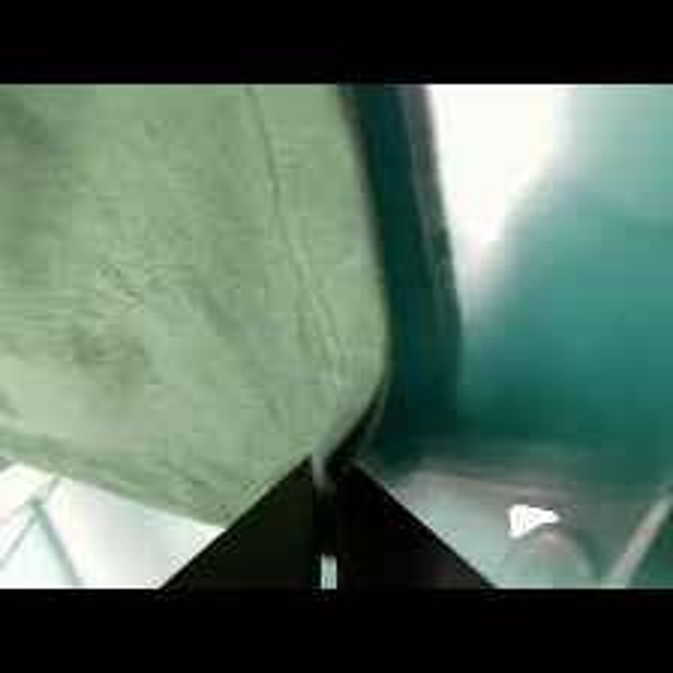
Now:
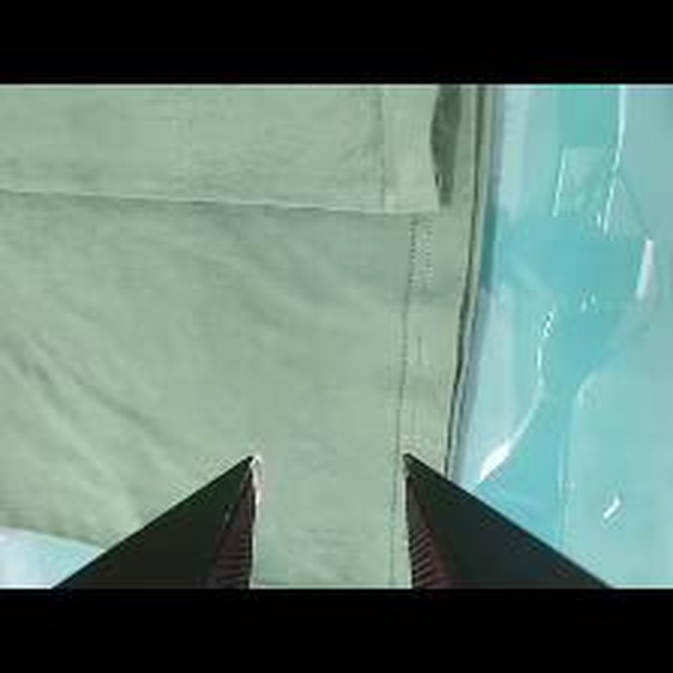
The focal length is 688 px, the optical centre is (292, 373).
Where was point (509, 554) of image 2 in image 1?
on the gripper
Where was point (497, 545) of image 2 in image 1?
on the gripper
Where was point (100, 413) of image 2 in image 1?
out of view
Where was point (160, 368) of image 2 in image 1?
out of view
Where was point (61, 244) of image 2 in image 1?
out of view
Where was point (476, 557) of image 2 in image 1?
on the gripper
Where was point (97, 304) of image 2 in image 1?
out of view
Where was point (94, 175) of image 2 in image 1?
out of view
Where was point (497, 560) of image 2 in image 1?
on the gripper
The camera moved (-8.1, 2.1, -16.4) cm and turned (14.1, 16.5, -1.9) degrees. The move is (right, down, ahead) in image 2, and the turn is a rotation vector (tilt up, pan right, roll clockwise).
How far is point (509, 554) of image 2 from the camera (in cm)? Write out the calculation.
Match in image 1: it moves with the camera, so can't triangulate
Depth by eye ≈ 11.5 cm
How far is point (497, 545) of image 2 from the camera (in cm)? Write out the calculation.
Match in image 1: it moves with the camera, so can't triangulate
Depth by eye ≈ 11.8 cm
